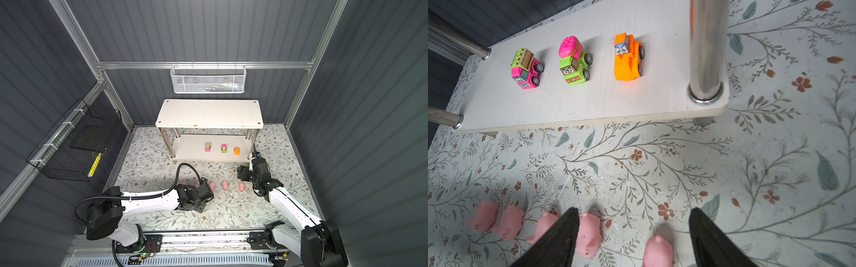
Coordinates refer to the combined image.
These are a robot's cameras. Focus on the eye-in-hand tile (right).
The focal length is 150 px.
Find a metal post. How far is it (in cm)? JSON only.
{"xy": [705, 46], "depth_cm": 8.5}
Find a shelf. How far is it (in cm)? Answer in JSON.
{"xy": [590, 99], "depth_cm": 19.0}
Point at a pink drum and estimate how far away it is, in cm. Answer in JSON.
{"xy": [569, 47], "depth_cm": 18.1}
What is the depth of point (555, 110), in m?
0.209
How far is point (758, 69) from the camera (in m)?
0.189
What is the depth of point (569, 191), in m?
0.240
